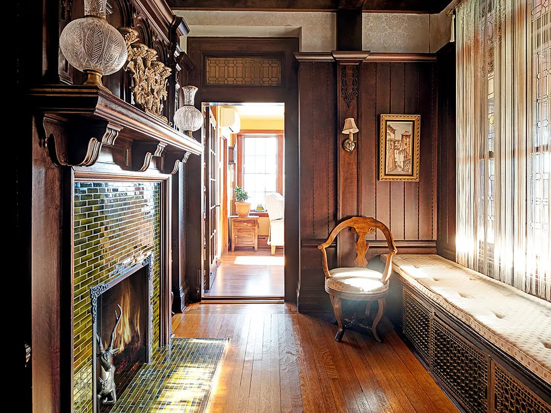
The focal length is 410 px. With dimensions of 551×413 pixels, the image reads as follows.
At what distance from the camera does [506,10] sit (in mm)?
2736

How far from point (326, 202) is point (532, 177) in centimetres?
187

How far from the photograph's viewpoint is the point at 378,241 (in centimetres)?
406

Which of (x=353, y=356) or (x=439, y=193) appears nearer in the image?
(x=353, y=356)

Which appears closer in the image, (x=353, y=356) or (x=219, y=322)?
(x=353, y=356)

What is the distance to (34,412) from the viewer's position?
1518 mm

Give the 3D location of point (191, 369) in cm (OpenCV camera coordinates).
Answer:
(-57, 112, 279)

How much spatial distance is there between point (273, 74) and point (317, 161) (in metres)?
1.12

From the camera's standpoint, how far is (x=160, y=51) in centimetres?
316

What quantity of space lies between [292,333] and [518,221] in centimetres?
197

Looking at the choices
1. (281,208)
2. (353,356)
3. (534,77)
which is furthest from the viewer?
(281,208)

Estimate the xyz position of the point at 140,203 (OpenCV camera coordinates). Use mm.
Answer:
(-881, -18, 2645)

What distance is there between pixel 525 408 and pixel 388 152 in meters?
2.62

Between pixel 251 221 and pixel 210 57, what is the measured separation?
3.93 metres

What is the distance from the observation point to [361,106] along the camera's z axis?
3.98m

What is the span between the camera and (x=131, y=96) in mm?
2403

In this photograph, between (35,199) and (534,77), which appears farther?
(534,77)

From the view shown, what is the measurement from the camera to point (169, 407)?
2320mm

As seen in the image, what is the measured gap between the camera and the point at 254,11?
409 cm

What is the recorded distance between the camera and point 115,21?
223 cm

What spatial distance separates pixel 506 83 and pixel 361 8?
185 centimetres

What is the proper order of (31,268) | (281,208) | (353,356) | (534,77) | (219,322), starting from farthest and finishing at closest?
(281,208)
(219,322)
(353,356)
(534,77)
(31,268)

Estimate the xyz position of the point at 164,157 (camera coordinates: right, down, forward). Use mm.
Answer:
(-823, -362, 3010)
